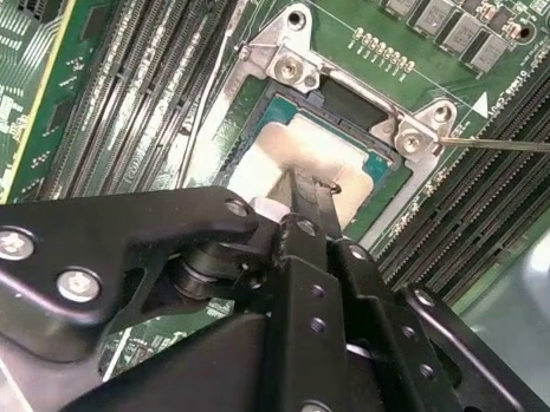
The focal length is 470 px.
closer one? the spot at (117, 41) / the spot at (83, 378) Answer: The spot at (83, 378), I think.
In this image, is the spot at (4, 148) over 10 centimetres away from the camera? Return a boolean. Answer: true
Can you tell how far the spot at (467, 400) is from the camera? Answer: 10.2 centimetres.
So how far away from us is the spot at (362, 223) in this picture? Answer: I'd estimate 17.3 centimetres.
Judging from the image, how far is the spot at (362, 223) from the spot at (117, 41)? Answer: About 10.3 centimetres, straight-line.
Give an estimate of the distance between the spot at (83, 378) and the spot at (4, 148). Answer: ~12.7 centimetres
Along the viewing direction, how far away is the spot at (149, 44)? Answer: I'd estimate 14.5 centimetres.
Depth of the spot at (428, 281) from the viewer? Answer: I'd estimate 18.5 centimetres.
